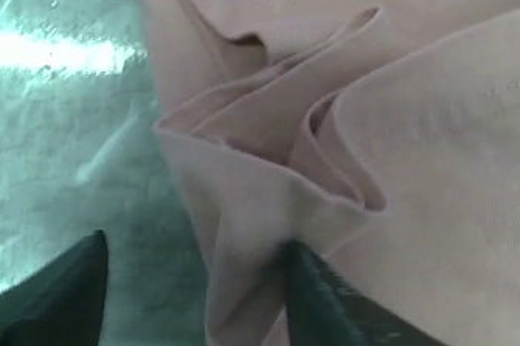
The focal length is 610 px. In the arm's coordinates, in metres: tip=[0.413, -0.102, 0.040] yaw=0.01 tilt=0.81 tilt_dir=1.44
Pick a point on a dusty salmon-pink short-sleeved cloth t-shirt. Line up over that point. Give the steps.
Dusty salmon-pink short-sleeved cloth t-shirt: pixel (433, 20)
Spot straight below the gripper: (190, 243)
Error right in the picture ~ 0.070 m
Error up in the picture ~ 0.061 m
Picture right, in the arm's axes = (cos(yaw), sin(yaw)) = (cos(0.01), sin(0.01)) = (1.000, 0.010)
Picture up, in the arm's axes = (-sin(yaw), cos(yaw)) = (-0.010, 1.000)
Move = error right * picture right + error up * picture up = 0.070 * (1.000, 0.010) + 0.061 * (-0.010, 1.000) = (0.069, 0.062) m
New position = tip + move = (0.413, -0.102) + (0.069, 0.062) = (0.482, -0.040) m
Length of the move = sqrt(0.069**2 + 0.062**2) = 0.093 m
Already lined up (within 0.02 m)? 0.093 >= 0.02, so no
